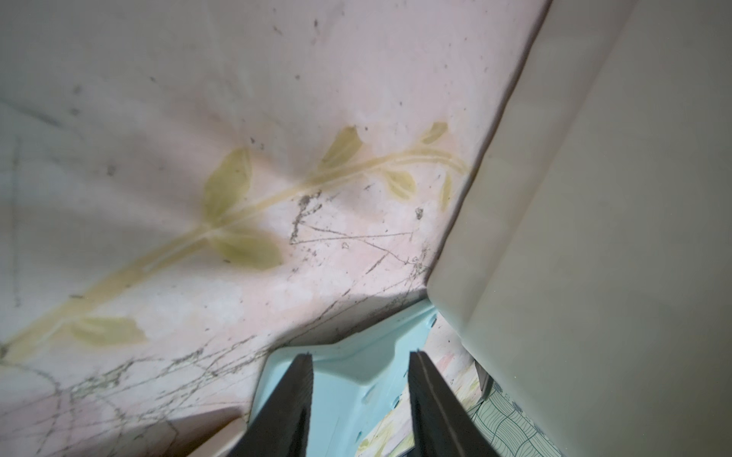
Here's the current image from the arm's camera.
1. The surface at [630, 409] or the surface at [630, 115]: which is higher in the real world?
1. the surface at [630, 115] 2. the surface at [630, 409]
2
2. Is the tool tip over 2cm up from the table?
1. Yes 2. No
1
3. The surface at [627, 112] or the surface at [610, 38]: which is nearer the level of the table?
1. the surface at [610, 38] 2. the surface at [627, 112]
1
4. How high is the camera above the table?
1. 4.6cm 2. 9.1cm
2
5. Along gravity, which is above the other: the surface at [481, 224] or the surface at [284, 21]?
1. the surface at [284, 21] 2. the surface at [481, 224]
2
